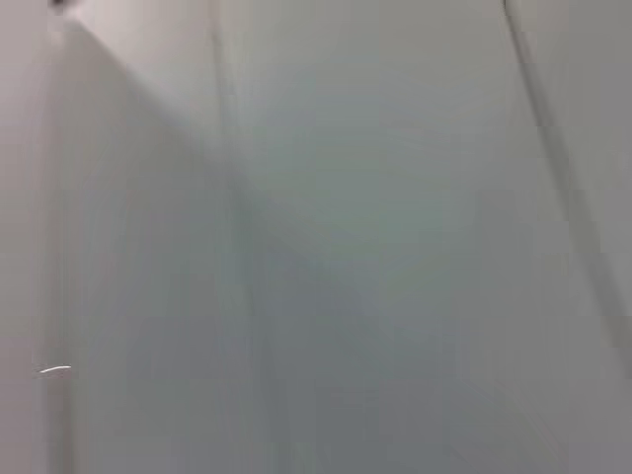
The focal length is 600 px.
Estimate depth: the spot at column 508, row 366.
Options: 1.08 m | 2.15 m | 0.28 m | 0.55 m
=> 0.55 m
What's the as-the-crow-flies distance from the spot at column 547, row 304 to the spot at column 444, row 40?
Options: 0.30 m | 0.18 m
=> 0.30 m
Quick one: the spot at column 427, row 109 or the spot at column 127, row 396, which is farther out from the camera?
Options: the spot at column 127, row 396 | the spot at column 427, row 109
=> the spot at column 127, row 396
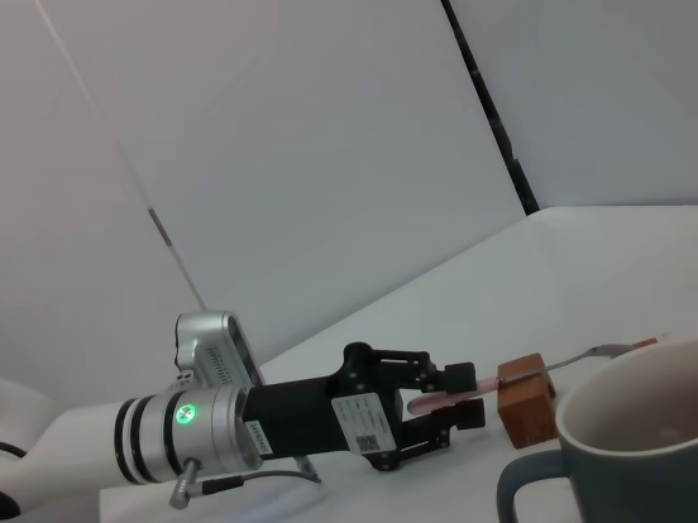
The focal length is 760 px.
Estimate depth: the spot at column 219, row 65.
Options: 0.22 m | 0.43 m | 0.11 m | 0.85 m
=> 0.85 m
What's the as-the-crow-flies distance from the spot at column 675, row 46 to the spot at column 81, row 508?
Options: 1.57 m | 3.31 m | 6.95 m | 0.75 m
=> 0.75 m
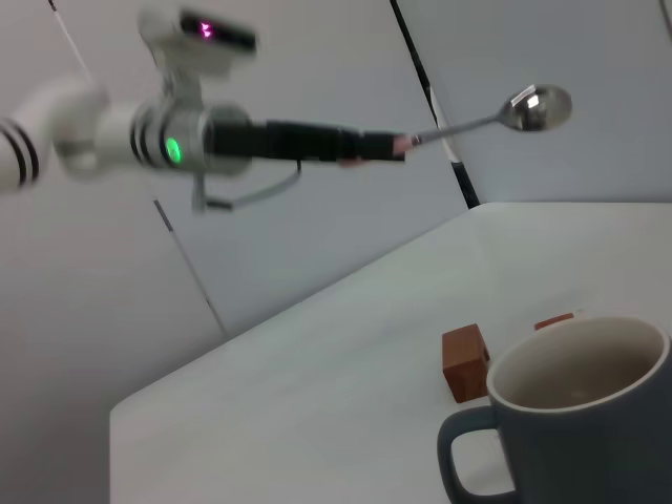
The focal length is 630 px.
Estimate depth: the spot at column 584, row 449.
Options: 0.15 m | 0.26 m
=> 0.26 m
What's the as-the-crow-flies distance from the spot at column 132, row 175 to the spot at column 279, row 291?
Options: 0.25 m | 0.37 m
=> 0.25 m
